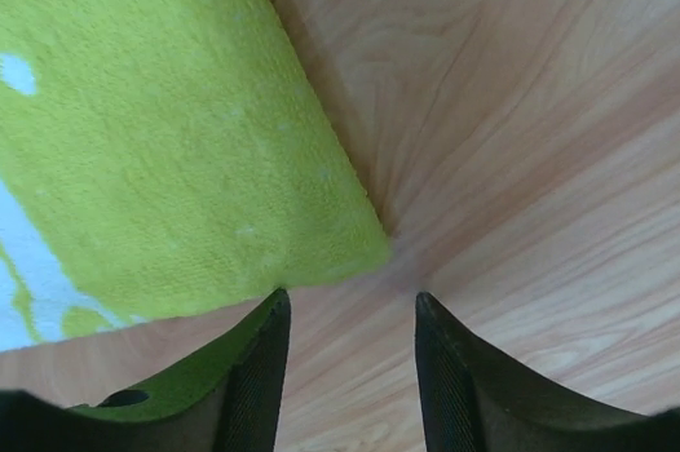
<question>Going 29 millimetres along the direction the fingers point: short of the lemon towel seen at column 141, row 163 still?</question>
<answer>No</answer>
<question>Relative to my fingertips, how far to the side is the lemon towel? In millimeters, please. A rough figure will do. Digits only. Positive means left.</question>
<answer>52</answer>
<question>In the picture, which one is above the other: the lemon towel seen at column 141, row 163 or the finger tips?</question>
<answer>The lemon towel seen at column 141, row 163</answer>
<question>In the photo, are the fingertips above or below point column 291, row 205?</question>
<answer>Below</answer>
